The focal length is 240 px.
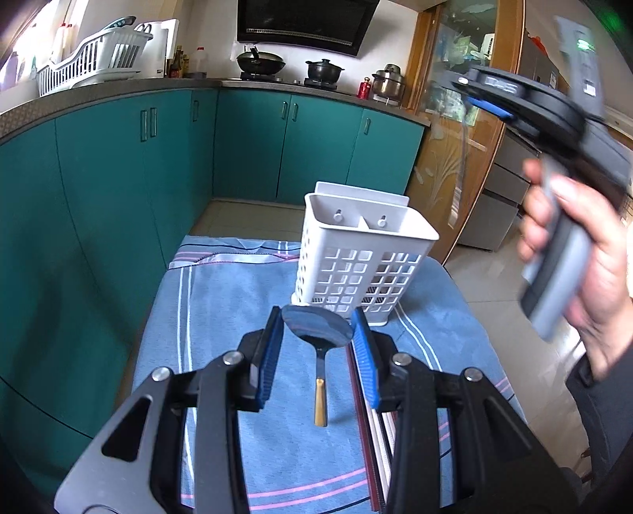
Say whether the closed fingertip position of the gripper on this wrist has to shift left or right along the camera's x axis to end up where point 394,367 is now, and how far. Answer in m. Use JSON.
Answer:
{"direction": "right", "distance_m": 0.026}

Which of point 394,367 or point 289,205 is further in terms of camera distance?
point 289,205

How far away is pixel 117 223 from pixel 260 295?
511 mm

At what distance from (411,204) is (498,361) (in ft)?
4.404

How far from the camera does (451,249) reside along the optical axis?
3.542 ft

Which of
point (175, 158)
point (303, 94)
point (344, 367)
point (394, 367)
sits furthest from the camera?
point (303, 94)

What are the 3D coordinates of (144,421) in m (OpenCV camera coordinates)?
(-0.050, 0.049, 0.044)

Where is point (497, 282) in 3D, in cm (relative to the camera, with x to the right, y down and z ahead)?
(131.7, 22.8, 141.0)

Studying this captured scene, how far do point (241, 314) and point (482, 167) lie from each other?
1.113m

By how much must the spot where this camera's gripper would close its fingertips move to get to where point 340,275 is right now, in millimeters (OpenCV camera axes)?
(26, -9, 131)

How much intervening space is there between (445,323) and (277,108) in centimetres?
131.0

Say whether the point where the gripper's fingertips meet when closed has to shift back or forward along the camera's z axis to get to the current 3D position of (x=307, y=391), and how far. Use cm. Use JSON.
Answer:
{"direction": "forward", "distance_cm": 10.9}

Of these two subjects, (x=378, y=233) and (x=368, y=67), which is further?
(x=368, y=67)

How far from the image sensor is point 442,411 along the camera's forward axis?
23.3cm

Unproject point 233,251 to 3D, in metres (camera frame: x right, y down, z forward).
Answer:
(-0.141, 0.000, 0.396)

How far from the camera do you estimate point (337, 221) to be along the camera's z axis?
29.1cm

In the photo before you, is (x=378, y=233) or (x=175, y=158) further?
(x=175, y=158)

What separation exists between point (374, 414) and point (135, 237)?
30.35 inches

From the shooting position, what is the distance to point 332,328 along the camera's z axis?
0.382 feet

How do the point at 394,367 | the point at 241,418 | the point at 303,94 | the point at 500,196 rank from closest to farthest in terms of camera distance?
the point at 394,367
the point at 241,418
the point at 303,94
the point at 500,196

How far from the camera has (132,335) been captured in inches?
22.91

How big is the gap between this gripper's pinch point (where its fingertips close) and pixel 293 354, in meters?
0.172

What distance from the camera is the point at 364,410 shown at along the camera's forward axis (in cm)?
22.6

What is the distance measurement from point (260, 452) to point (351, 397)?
0.391ft

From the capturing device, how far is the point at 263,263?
1.256ft

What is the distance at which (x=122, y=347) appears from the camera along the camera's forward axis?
0.513 m

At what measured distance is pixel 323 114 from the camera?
48.15 inches
